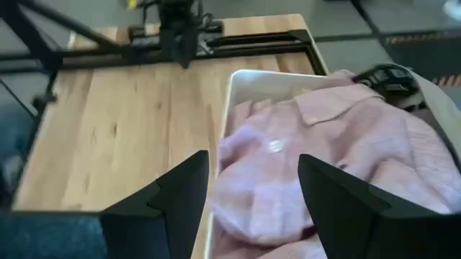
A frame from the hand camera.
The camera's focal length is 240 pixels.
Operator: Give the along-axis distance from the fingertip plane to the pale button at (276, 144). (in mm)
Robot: 155 millimetres from the fingertips.
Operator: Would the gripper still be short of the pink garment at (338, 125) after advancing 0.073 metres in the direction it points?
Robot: yes
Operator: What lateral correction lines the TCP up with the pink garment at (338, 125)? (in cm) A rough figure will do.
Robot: Best guess: 12 centimetres to the right.
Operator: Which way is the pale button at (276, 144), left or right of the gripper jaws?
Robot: Going by the photo, right.
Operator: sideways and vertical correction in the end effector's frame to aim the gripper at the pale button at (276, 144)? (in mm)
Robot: Shift 43 millimetres to the right and 56 millimetres down.
